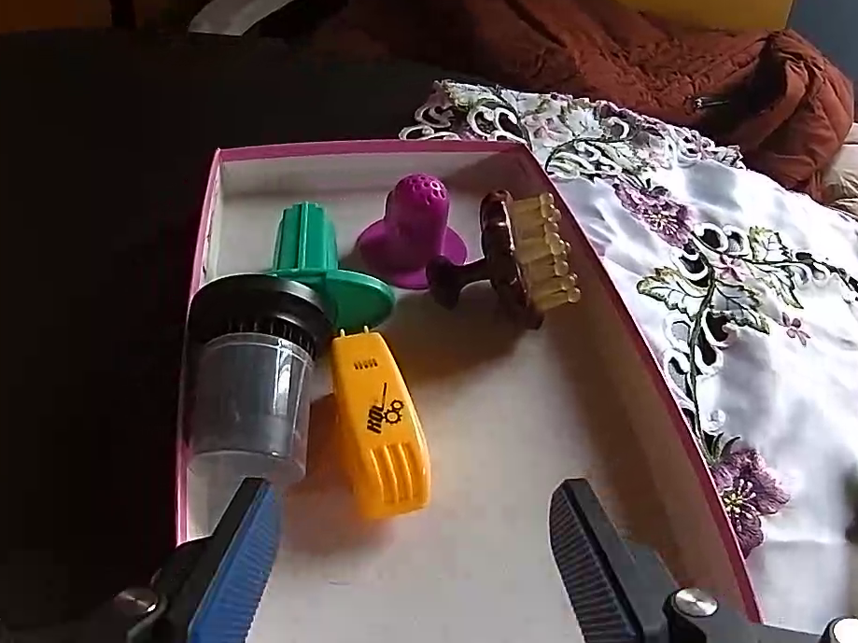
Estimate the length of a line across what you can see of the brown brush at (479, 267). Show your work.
Actual size ~ 6.7 cm
Edge pixels: (428, 281), (568, 245)
Apparent size = sqrt((568 - 428)**2 + (281 - 245)**2) = 145 px
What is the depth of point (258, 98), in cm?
40.9
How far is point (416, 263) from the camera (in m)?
0.284
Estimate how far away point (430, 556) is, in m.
0.196
